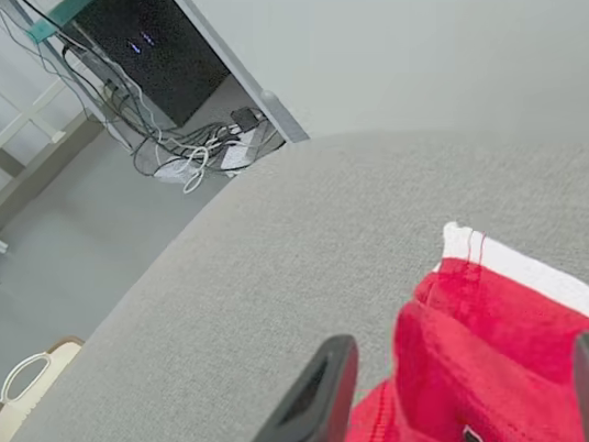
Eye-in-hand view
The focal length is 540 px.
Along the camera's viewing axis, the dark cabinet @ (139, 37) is 202 centimeters out.
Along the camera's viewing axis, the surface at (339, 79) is 99 centimeters out.
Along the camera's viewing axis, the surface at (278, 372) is 33 centimeters out.
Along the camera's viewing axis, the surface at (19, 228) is 260 centimeters out.
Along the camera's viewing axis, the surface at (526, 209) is 29 centimeters out.
